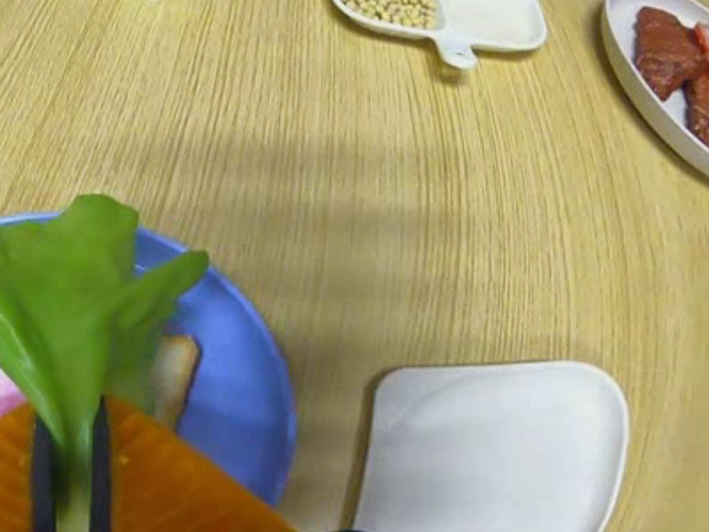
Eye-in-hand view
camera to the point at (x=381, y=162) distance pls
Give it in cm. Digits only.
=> 31.7
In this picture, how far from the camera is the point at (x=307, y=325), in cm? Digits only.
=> 27.1
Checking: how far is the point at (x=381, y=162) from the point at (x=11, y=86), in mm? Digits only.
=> 233
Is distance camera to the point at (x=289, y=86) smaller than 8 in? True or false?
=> false
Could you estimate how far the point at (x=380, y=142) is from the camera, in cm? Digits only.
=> 32.2
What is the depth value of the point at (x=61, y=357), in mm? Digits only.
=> 131
